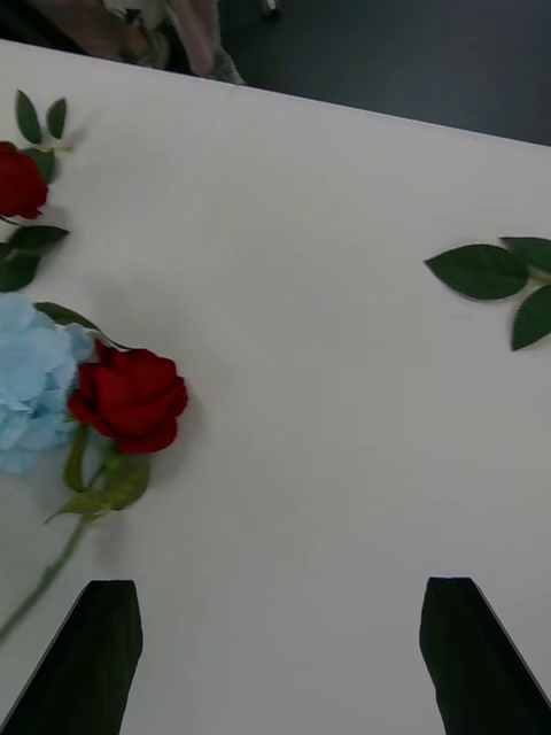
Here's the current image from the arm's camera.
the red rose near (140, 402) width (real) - 7.8cm
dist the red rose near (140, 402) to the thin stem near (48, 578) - 17.5cm
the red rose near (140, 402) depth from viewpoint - 33.6cm
